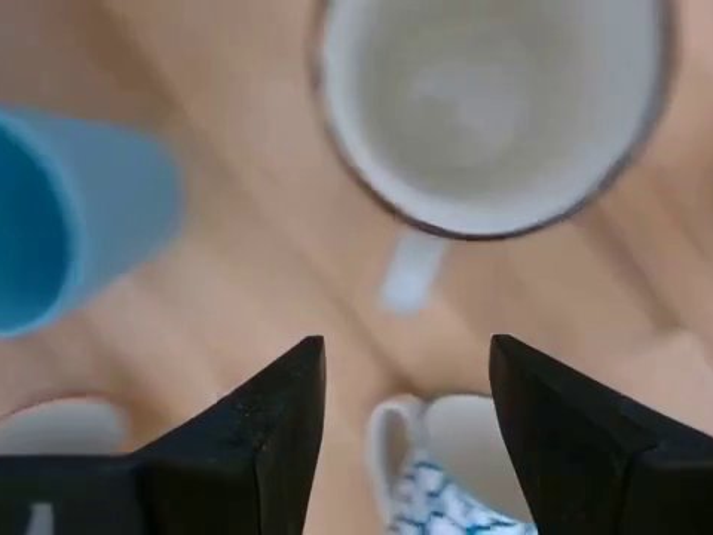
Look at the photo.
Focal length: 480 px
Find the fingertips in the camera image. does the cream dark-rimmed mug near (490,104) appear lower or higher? higher
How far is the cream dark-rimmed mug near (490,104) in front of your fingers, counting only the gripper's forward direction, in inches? 6.1
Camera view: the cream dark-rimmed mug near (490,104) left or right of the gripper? right
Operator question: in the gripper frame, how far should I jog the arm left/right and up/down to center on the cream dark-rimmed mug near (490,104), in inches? right 2.0 and up 1.9
